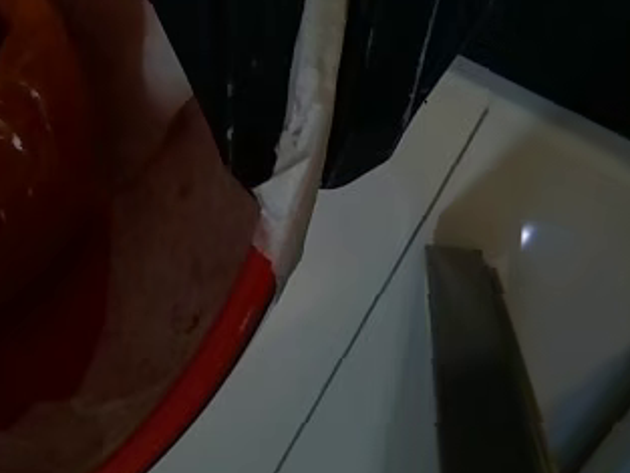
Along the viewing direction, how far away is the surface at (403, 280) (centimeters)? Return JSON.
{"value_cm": 82.5}

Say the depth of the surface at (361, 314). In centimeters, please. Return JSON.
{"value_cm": 84.2}

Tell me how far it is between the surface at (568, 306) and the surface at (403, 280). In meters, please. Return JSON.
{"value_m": 0.166}

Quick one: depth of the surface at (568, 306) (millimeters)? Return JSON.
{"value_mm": 826}

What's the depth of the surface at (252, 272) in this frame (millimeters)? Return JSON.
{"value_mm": 89}

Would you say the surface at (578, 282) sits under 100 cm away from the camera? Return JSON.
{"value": true}

